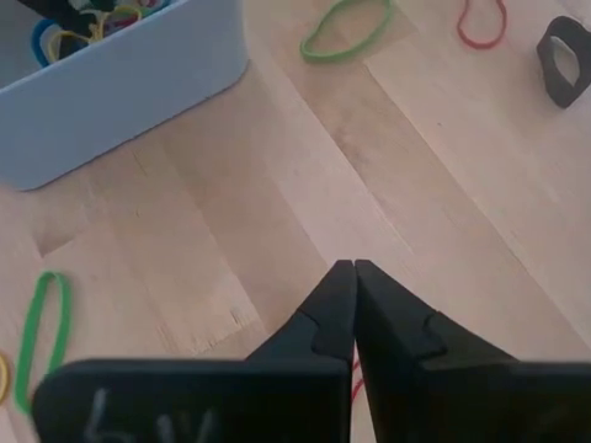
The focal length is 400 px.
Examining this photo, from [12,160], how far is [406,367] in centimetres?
23.7

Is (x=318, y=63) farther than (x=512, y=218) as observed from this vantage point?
Yes

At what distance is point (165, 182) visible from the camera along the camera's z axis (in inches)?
9.83

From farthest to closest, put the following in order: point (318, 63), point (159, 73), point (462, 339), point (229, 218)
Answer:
point (318, 63), point (229, 218), point (159, 73), point (462, 339)

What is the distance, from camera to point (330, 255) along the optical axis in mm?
230

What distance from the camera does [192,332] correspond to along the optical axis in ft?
0.73

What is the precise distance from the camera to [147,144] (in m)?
0.26

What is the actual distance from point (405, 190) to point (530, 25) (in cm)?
15.2

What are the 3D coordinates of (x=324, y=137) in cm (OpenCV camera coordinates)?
(1.8, -5.3, 25.2)

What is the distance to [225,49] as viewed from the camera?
229 mm

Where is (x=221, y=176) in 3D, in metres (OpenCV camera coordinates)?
(-0.046, -0.028, 0.249)

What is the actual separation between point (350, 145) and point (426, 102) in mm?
58

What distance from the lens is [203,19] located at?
201 millimetres

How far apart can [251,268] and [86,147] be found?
0.12 m

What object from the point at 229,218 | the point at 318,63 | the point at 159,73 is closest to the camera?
the point at 159,73

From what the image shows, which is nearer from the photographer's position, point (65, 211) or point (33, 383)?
point (33, 383)

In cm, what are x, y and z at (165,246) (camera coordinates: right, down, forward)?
(-7.6, 1.5, 23.8)

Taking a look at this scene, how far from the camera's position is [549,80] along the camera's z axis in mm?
250

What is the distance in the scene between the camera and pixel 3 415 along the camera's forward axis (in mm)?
216

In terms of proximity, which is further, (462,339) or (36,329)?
(36,329)

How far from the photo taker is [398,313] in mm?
74

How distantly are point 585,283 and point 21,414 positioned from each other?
31.4cm

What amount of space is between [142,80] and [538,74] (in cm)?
24.6
